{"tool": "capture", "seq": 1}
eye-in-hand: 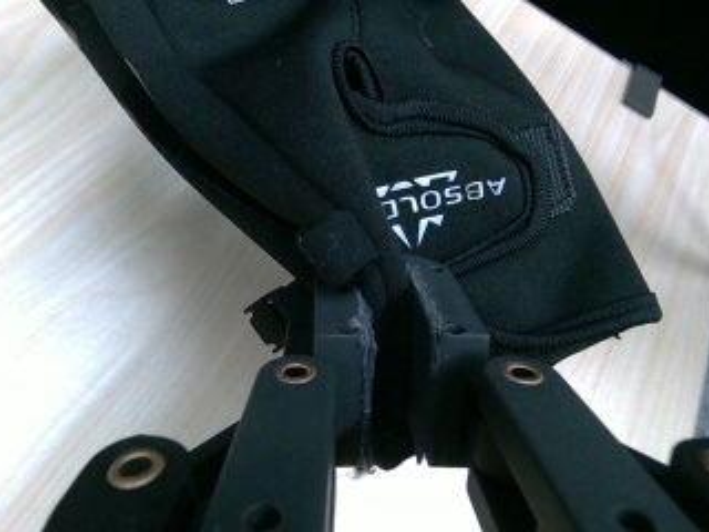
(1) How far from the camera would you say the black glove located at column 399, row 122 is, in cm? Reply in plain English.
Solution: The camera is 9.5cm from the black glove located at column 399, row 122.
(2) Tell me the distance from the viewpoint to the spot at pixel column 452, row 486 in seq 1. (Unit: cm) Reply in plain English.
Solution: Looks like 19.0cm.
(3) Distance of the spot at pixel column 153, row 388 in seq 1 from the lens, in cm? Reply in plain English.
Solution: Approximately 17.5cm.
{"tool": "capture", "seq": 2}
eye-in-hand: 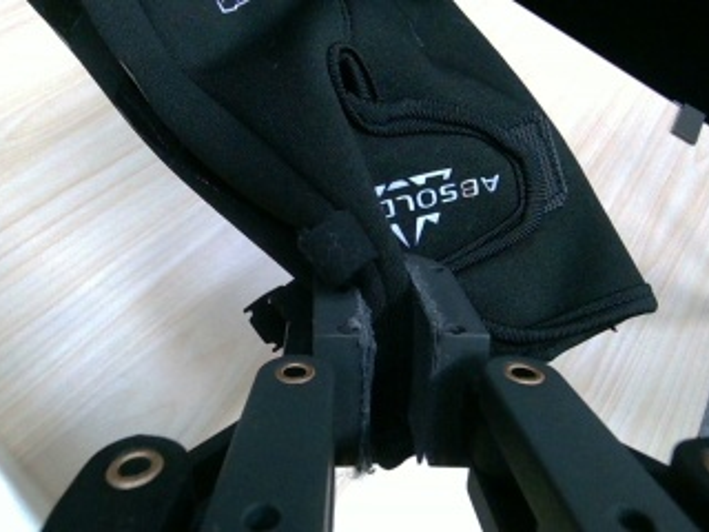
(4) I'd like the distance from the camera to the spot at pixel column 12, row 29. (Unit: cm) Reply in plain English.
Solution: The depth is 31.2cm.
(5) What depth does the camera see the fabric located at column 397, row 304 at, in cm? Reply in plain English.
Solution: Approximately 9.0cm.
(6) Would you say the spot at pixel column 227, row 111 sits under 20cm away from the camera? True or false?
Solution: True
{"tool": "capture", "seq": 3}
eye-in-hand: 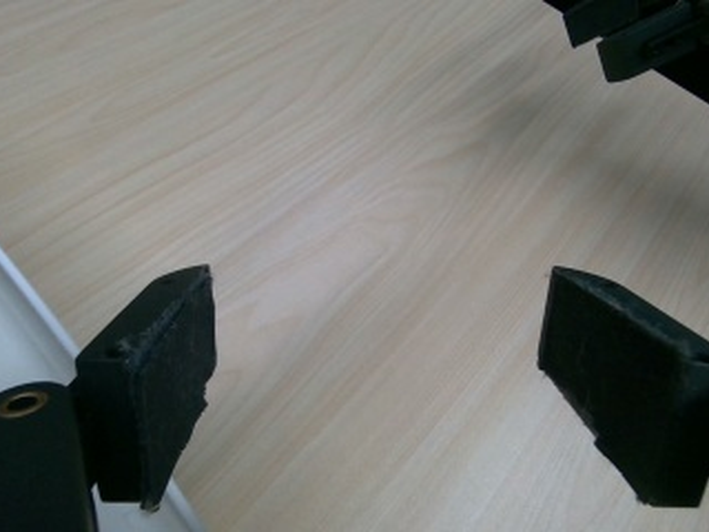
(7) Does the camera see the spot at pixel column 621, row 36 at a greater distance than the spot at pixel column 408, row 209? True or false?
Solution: False
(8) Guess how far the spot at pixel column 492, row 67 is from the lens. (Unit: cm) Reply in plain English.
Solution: Approximately 40.1cm.
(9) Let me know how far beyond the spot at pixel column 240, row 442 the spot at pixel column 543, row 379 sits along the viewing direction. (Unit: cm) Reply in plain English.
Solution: By about 4.7cm.
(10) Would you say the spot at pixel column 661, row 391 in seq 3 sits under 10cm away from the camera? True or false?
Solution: True
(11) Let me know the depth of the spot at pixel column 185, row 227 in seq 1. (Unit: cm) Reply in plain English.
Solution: Looks like 20.5cm.
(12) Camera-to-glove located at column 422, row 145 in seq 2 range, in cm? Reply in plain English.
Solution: I'd estimate 9.8cm.
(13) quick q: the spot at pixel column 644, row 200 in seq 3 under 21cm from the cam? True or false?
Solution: False
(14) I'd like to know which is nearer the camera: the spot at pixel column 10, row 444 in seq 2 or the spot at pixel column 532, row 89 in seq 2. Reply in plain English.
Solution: Looks like the spot at pixel column 10, row 444 in seq 2.
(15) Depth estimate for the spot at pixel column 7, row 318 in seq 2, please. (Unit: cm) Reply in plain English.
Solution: 23.0cm from the camera.
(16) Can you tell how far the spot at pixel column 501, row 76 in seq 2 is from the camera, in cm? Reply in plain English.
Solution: Maybe 11.1cm.
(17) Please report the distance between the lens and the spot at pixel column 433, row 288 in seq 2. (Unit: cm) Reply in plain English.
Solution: Maybe 8.8cm.
